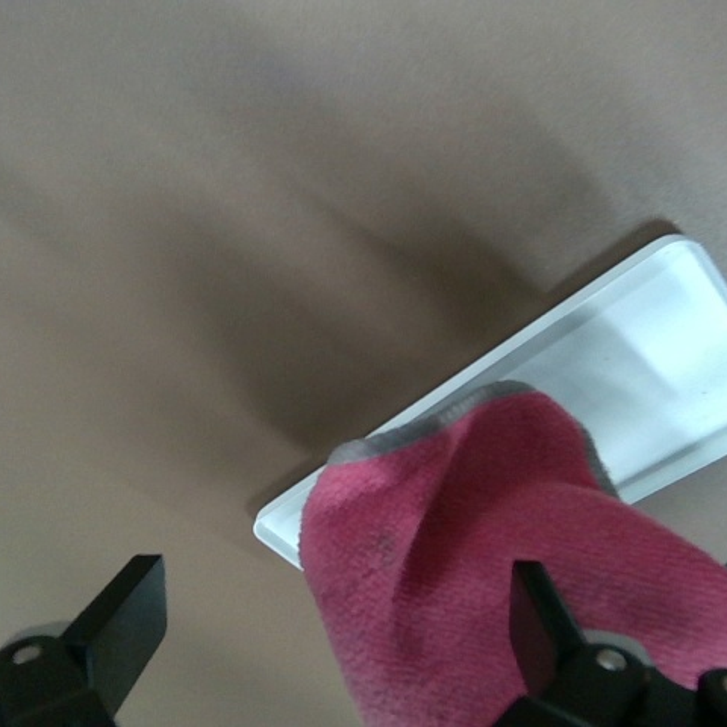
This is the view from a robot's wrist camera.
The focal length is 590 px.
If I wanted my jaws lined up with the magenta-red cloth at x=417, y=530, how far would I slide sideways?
Right 0.9 inches.
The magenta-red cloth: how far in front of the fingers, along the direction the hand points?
1.2 inches.
